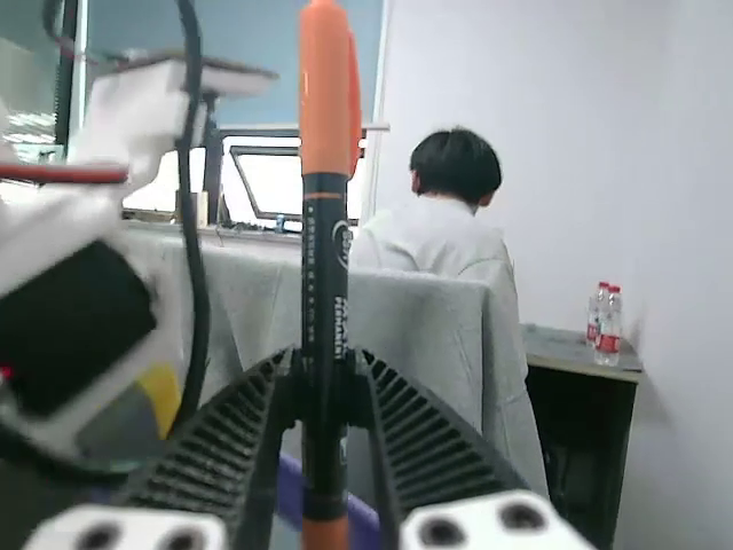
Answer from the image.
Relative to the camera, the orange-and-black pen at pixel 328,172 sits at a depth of 0.124 m.
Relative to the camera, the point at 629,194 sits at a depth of 1.746 m.
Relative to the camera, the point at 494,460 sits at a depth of 0.090 m.
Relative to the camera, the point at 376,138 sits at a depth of 2.160 m.
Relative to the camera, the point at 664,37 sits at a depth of 1.706 m.
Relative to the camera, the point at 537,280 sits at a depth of 1.880 m.
